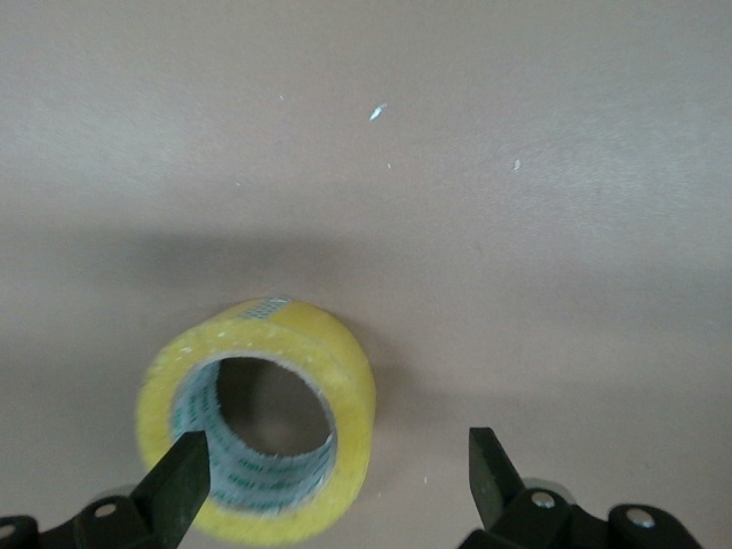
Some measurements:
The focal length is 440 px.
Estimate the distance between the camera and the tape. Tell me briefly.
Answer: The camera depth at the tape is 0.242 m.
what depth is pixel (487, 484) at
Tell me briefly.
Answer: In camera coordinates, pixel (487, 484) has a depth of 0.124 m.
